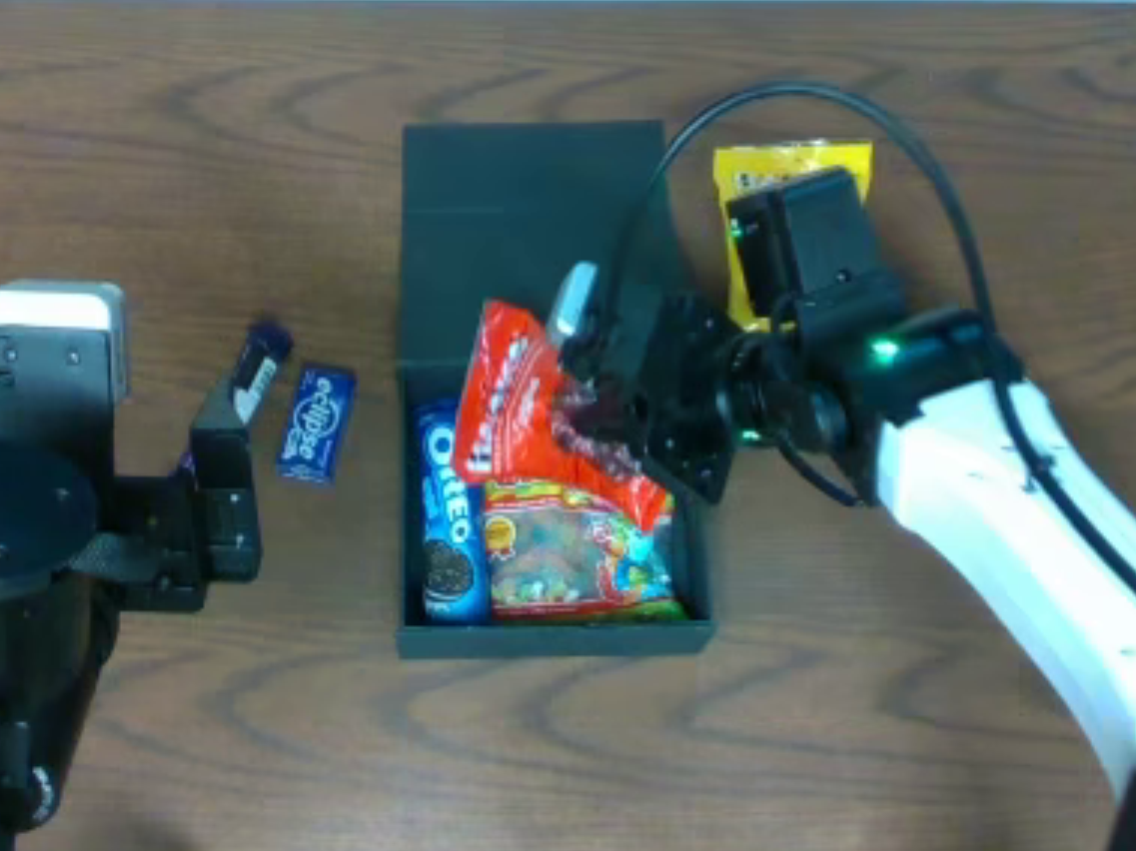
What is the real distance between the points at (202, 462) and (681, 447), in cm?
29.7
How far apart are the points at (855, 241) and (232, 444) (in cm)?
30.3
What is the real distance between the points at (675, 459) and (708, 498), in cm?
3.2
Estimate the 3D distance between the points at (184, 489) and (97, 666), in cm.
6.8
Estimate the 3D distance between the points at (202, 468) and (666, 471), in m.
0.28
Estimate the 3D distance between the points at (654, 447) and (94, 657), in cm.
33.8
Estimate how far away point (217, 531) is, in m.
0.52
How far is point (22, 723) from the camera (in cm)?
39.4
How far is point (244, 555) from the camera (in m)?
0.53
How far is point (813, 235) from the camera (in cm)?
61.9
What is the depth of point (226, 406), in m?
0.53
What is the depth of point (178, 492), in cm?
47.8
